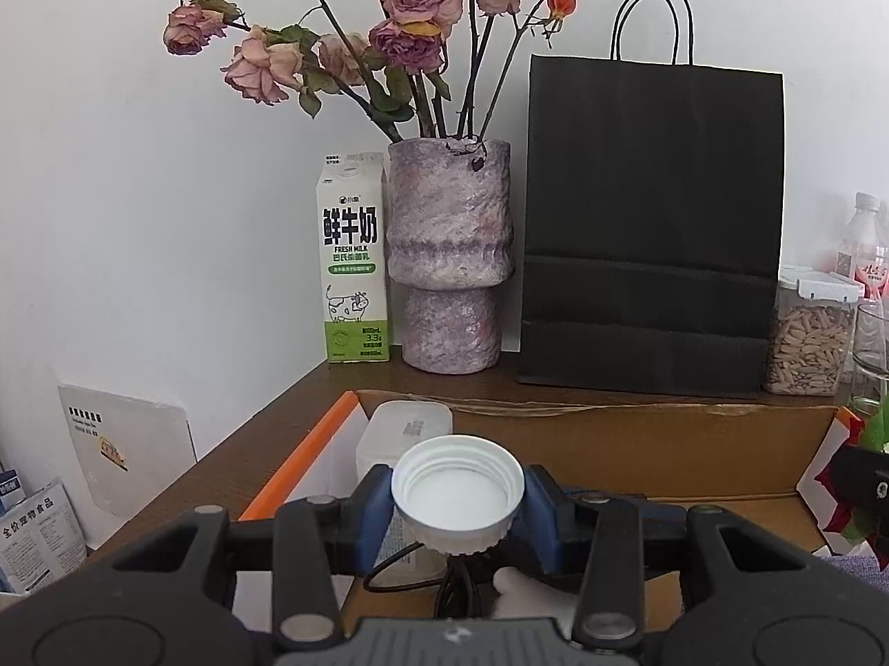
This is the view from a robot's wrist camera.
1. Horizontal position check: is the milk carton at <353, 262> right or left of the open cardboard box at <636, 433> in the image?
left
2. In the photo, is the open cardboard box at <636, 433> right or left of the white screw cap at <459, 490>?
right
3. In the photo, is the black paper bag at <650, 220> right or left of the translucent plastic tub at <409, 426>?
right
